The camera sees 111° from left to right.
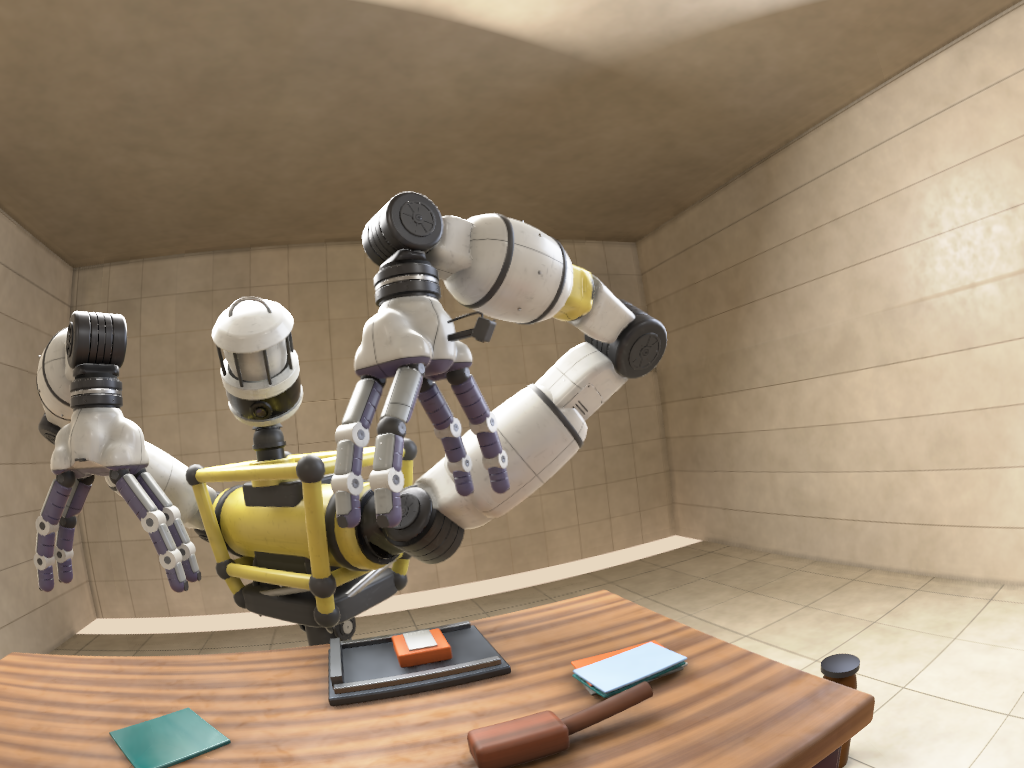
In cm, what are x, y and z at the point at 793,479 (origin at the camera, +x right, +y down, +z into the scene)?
(188.7, 64.0, 315.5)

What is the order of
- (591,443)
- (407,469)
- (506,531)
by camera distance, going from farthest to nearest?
(591,443), (506,531), (407,469)

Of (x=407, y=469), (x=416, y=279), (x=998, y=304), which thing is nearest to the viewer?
(x=416, y=279)

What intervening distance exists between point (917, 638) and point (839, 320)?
73.18 inches

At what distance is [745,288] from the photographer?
3.46m

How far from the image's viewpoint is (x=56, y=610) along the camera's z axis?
7.577ft

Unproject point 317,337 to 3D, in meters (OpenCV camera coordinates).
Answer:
(-1.436, -0.343, 3.709)

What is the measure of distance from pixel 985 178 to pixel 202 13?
343.4 centimetres

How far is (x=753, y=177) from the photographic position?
10.557ft

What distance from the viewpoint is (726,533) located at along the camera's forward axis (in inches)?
150.63

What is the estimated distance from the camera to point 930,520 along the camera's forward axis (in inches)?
84.60

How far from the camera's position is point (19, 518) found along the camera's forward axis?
83.57 inches

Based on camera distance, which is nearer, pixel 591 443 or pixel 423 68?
pixel 423 68

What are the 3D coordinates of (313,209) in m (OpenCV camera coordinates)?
(-1.321, -1.162, 3.214)

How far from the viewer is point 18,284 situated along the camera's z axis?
7.492 feet

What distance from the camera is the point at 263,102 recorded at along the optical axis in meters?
2.00

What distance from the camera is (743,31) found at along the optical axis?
5.996 feet

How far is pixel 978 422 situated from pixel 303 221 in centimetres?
424.6

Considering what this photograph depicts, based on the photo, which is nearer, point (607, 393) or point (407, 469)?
point (607, 393)

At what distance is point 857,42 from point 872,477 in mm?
2359

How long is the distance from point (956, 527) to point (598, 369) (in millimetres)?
2539

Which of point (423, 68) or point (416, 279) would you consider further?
point (423, 68)

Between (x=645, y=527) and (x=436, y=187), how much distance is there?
10.606 feet
